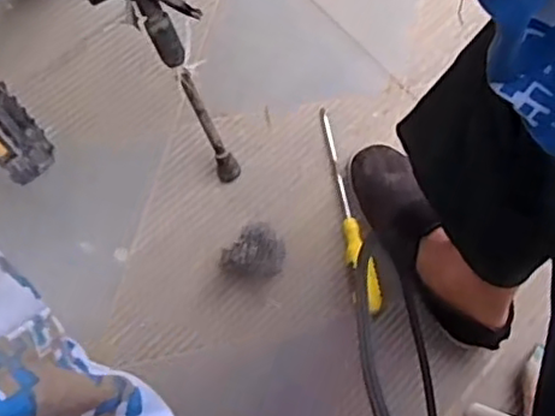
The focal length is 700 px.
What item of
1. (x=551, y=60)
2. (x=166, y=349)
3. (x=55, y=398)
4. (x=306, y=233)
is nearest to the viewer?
(x=55, y=398)

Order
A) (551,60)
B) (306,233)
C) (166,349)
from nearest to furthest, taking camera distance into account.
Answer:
1. (551,60)
2. (166,349)
3. (306,233)

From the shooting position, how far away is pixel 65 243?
74.5cm

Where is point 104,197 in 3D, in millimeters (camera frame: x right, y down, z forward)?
(-192, -11, 783)

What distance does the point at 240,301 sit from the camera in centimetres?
76.3

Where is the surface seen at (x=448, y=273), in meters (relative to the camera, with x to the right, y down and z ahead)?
(0.174, 0.067, 0.713)

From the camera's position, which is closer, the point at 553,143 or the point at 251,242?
the point at 553,143

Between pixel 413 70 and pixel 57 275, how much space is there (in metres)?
0.493

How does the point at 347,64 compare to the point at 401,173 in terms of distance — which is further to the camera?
the point at 347,64

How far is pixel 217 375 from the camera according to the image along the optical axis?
72.6cm

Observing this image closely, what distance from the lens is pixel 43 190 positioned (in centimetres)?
76.4

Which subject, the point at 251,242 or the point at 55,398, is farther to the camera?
the point at 251,242

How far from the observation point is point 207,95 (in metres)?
0.836

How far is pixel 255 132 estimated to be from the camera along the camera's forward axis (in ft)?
2.722

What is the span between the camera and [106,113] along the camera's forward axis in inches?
32.35

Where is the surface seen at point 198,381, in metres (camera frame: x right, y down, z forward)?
(-0.080, 0.176, 0.717)

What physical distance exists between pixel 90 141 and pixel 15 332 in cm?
66.0

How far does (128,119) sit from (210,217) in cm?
15.5

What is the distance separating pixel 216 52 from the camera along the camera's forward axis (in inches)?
33.48

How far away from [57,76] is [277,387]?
17.04 inches

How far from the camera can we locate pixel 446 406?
2.512ft

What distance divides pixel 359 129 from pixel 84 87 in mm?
329

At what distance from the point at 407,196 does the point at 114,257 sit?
1.057ft
